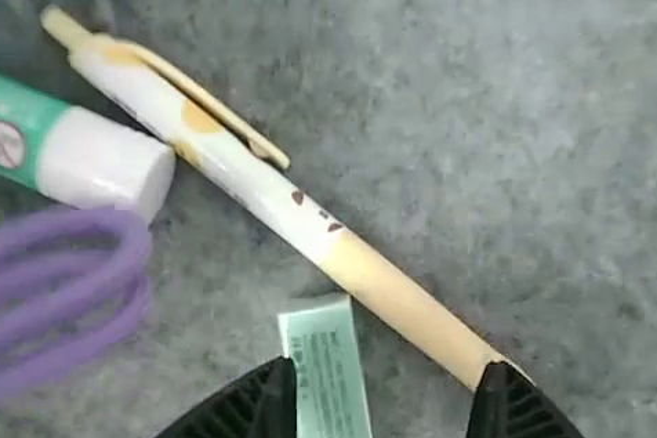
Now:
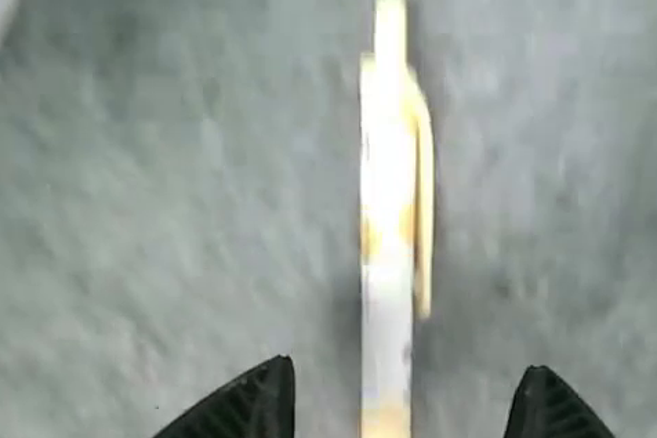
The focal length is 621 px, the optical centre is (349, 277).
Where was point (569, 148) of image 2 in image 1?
[652, 171]
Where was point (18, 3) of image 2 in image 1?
[172, 172]
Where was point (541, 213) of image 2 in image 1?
[645, 234]
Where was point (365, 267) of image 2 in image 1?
moved
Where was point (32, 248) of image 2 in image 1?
[207, 371]
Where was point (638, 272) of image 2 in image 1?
out of view
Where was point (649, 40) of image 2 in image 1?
out of view
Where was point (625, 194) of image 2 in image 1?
out of view
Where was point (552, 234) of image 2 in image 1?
out of view
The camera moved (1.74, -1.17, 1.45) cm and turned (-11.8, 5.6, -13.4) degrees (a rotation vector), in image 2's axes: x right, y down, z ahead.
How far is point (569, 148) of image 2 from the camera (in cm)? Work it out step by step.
In image 1: (652, 171)
Lens distortion: small
Corrected for the turn = (652, 171) rotated by (11.8, -5.6, 13.4) degrees = (623, 110)
Shift in x = 623 - 569 = 54 px
Pixels from centre = 623 - 349 = 274 px
Depth = (focal length * move right - pixels from centre * move ahead) / shift = (621 * 1.74 - 274 * 1.45) / 54 = (1080.54 - 397.3) / 54 = 683.24 / 54 = 12.7 cm
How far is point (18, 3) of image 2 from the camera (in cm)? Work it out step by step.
In image 1: (172, 172)
Lens distortion: small
Corrected for the turn = (172, 172) rotated by (11.8, -5.6, 13.4) degrees = (139, -22)
Shift in x = 139 - 18 = 121 px
Pixels from centre = 139 - 349 = -210 px
Depth = (focal length * move right - pixels from centre * move ahead) / shift = (621 * 1.74 - (-210) * 1.45) / 121 = (1080.54 - (-304.5)) / 121 = 1385.04 / 121 = 11.4 cm
